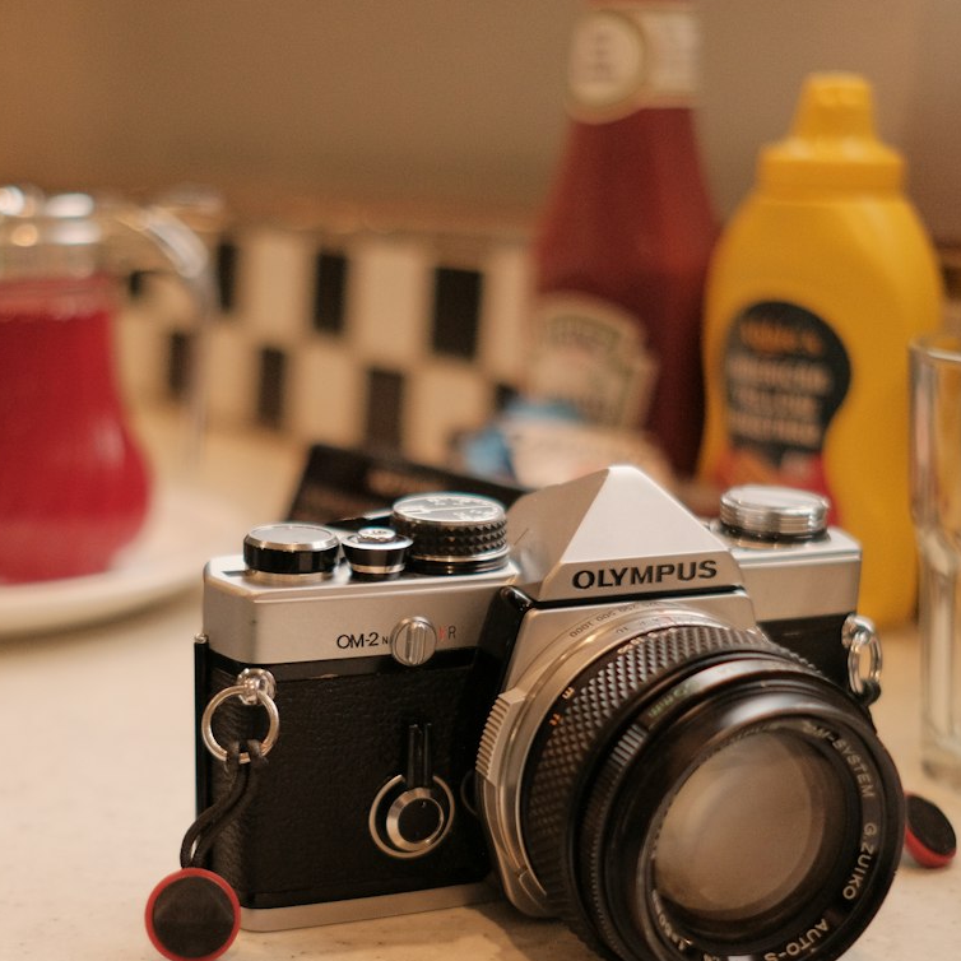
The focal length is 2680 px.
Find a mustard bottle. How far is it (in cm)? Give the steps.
Pixel: (826, 330)
Edges: (811, 78), (880, 625)
Size in pixels = √((880 − 811)² + (625 − 78)²) = 551 px
Physical size ≈ 13.5 cm
Depth = focal length × physical size / size in pixels = 2680 × 13.5 / 551 = 65.7 cm
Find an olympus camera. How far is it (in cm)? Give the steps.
Pixel: (558, 725)
Edges: (198, 679), (891, 766)
Size in pixels = √((891 − 198)² + (766 − 679)²) = 698 px
Physical size ≈ 13.0 cm
Depth = focal length × physical size / size in pixels = 2680 × 13.0 / 698 = 49.9 cm
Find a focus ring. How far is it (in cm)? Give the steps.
Pixel: (594, 733)
Edges: (529, 859), (674, 630)
Size in pixels = √((674 − 529)² + (859 − 630)²) = 271 px
Physical size ≈ 4.9 cm
Depth = focal length × physical size / size in pixels = 2680 × 4.9 / 271 = 48.5 cm
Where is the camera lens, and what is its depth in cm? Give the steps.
Pixel: (708, 808)
Edges: (539, 716), (876, 908)
Size in pixels = √((876 − 539)² + (908 − 716)²) = 388 px
Physical size ≈ 6.9 cm
Depth = focal length × physical size / size in pixels = 2680 × 6.9 / 388 = 47.7 cm
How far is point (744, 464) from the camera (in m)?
0.685
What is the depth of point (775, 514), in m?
0.526
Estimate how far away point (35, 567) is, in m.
0.686
